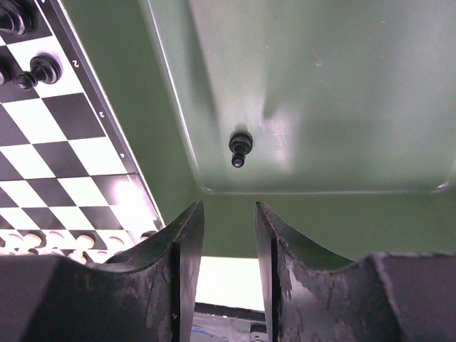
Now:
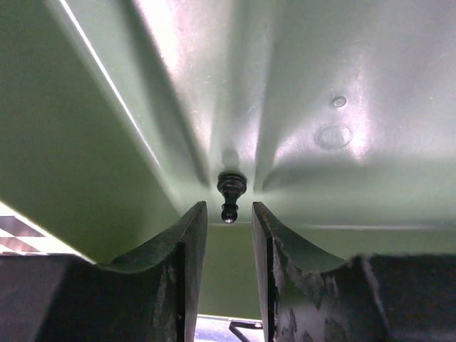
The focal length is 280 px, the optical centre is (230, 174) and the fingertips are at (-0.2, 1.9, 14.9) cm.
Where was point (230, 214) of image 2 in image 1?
[238, 159]
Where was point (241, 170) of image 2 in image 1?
[249, 130]
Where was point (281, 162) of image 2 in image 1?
[280, 124]
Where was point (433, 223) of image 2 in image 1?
[409, 187]
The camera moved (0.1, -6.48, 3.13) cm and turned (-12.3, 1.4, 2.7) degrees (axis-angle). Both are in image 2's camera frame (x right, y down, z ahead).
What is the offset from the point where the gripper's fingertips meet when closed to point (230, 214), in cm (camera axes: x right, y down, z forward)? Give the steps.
Match in image 1: (238, 159)
Lens distortion: small
Without the rotation = (238, 159) rotated by (12.3, -1.4, -2.7) degrees = (229, 97)
Shift in y = 97 − 214 = -117 px
Pixels from centre = 97 − 174 = -77 px
Depth = (focal length × move down − pixels from centre × move ahead) ÷ shift = (280 × (-6.48) − (-77) × 3.13) ÷ (-117) = (-1814.4 − (-241.01)) ÷ (-117) = -1573.39 ÷ (-117) = 13.4 cm
Right of the camera = (x − centre x) × depth ÷ focal length = (230 − 230) × 13.4 ÷ 280 = 0.0 cm
Down from the camera = (y − centre y) × depth ÷ focal length = (214 − 174) × 13.4 ÷ 280 = 1.9 cm
From the fingertips = (right, down, depth) − fingertips = (0.0, 1.9, 13.4) − (-0.2, 1.9, 14.9) = (0.2, 0.0, -1.5) cm
If I closed now, would that point be between the fingertips? maybe
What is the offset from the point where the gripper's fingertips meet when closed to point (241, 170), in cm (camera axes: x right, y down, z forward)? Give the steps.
Match in image 1: (249, 130)
Lens distortion: small
Without the rotation = (249, 130) rotated by (12.3, -1.4, -2.7) degrees = (239, 65)
Shift in y = 65 − 170 = -105 px
Pixels from centre = 65 − 174 = -109 px
Depth = (focal length × move down − pixels from centre × move ahead) ÷ shift = (280 × (-6.48) − (-109) × 3.13) ÷ (-105) = (-1814.4 − (-341.17)) ÷ (-105) = -1473.23 ÷ (-105) = 14.0 cm
Right of the camera = (x − centre x) × depth ÷ focal length = (241 − 230) × 14.0 ÷ 280 = 0.6 cm
Down from the camera = (y − centre y) × depth ÷ focal length = (170 − 174) × 14.0 ÷ 280 = -0.2 cm
From the fingertips = (right, down, depth) − fingertips = (0.6, -0.2, 14.0) − (-0.2, 1.9, 14.9) = (0.8, -2.1, -0.9) cm
If I closed now, would that point be between the fingertips? no
